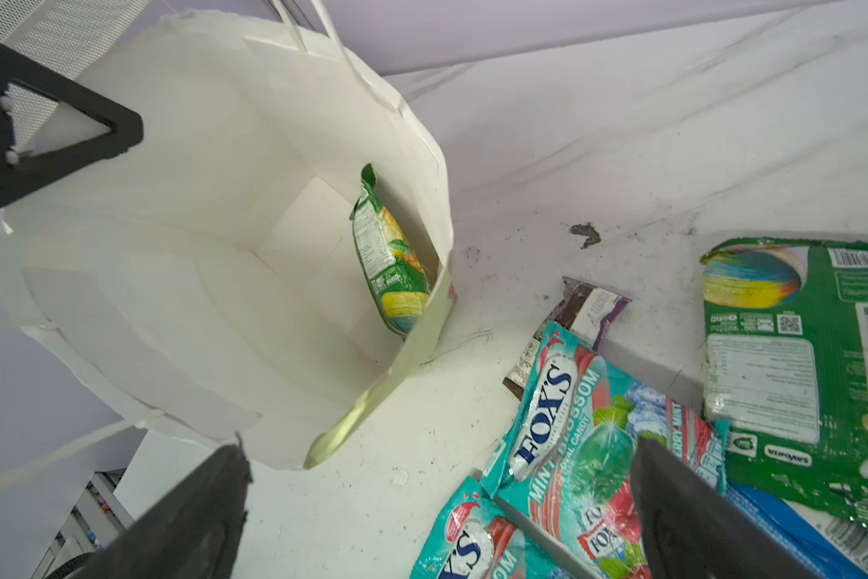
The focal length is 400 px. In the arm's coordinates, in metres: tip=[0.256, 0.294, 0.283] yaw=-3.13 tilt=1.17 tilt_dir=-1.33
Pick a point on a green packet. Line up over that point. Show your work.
Green packet: pixel (842, 398)
Going straight down, the gripper lands at: (603, 515)
Gap right in the picture: about 0.147 m
Gap up in the picture: about 0.048 m
Picture right, in the arm's axes = (cos(yaw), sin(yaw)) = (cos(-3.13), sin(-3.13)) = (-1.000, -0.012)
Picture up, in the arm's axes = (-sin(yaw), cos(yaw)) = (0.012, -1.000)
Move = gap right * picture right + gap up * picture up = 0.147 * (-1.000, -0.012) + 0.048 * (0.012, -1.000) = (-0.146, -0.050) m
Target = tip + move = (0.256, 0.294) + (-0.146, -0.050) = (0.110, 0.244) m
Length of the move = sqrt((-0.146)^2 + (-0.050)^2) = 0.154 m
Lined up before moving (within 0.02 m)? 0.154 >= 0.02, so no
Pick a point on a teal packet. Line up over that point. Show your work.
Teal packet: pixel (477, 560)
Going straight down, the gripper lands at: (603, 515)
Gap right in the picture: about -0.095 m
Gap up in the picture: about -0.021 m
Picture right, in the arm's axes = (cos(yaw), sin(yaw)) = (cos(-3.13), sin(-3.13)) = (-1.000, -0.012)
Picture up, in the arm's axes = (-sin(yaw), cos(yaw)) = (0.012, -1.000)
Move = gap right * picture right + gap up * picture up = -0.095 * (-1.000, -0.012) + (-0.021) * (0.012, -1.000) = (0.095, 0.022) m
Target = tip + move = (0.256, 0.294) + (0.095, 0.022) = (0.351, 0.316) m
Length of the move = sqrt(0.095^2 + 0.022^2) = 0.098 m
Lined up before moving (within 0.02 m)? 0.098 >= 0.02, so no
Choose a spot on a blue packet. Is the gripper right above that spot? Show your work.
Blue packet: pixel (834, 545)
Going straight down, the gripper lands at: (603, 515)
Gap right in the picture: about 0.115 m
Gap up in the picture: about -0.016 m
Picture right, in the arm's axes = (cos(yaw), sin(yaw)) = (cos(-3.13), sin(-3.13)) = (-1.000, -0.012)
Picture up, in the arm's axes = (-sin(yaw), cos(yaw)) = (0.012, -1.000)
Move = gap right * picture right + gap up * picture up = 0.115 * (-1.000, -0.012) + (-0.016) * (0.012, -1.000) = (-0.115, 0.015) m
Target = tip + move = (0.256, 0.294) + (-0.115, 0.015) = (0.141, 0.309) m
Length of the move = sqrt((-0.115)^2 + 0.015^2) = 0.116 m
Lined up (within 0.02 m)? 0.116 >= 0.02, so no
